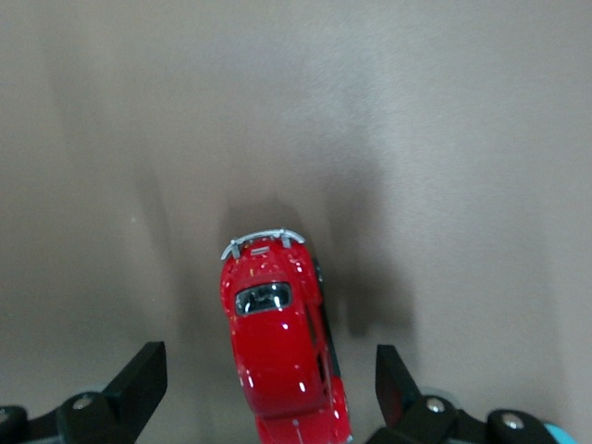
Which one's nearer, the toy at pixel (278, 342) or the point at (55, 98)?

It looks like the toy at pixel (278, 342) is nearer.

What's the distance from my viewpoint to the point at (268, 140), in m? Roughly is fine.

The point at (268, 140) sits about 0.17 metres away.

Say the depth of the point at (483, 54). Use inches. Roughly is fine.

6 inches, roughly.

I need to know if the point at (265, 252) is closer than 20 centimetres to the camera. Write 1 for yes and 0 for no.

1

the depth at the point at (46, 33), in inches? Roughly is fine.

Maybe 6 inches.

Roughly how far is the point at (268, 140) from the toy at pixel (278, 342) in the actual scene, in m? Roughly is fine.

Roughly 0.09 metres.

